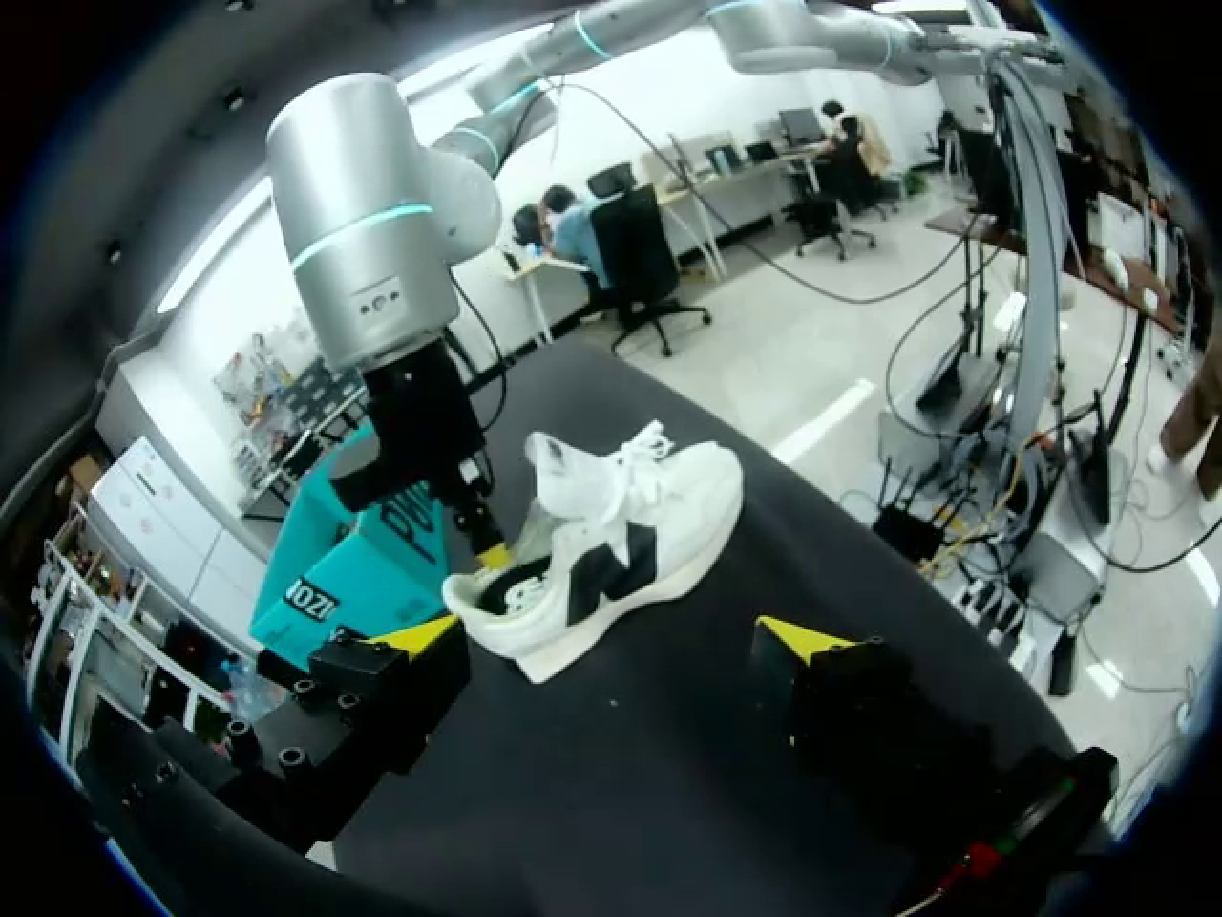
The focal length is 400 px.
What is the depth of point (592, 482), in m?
0.31
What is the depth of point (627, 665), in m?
0.31
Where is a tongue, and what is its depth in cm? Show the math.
Pixel: (569, 476)
Endpoints: (550, 512), (577, 449)
Span in the image = √((577 − 550)² + (512 − 449)²) = 69 px
True span ≈ 5.3 cm
Distance from the camera = focal length × true span ÷ span in the image = 400 × 5.3 ÷ 69 = 30.7 cm
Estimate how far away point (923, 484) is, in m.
0.84
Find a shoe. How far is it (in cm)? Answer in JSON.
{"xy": [631, 526], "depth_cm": 32.6}
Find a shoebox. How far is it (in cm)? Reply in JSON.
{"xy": [367, 572], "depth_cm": 38.4}
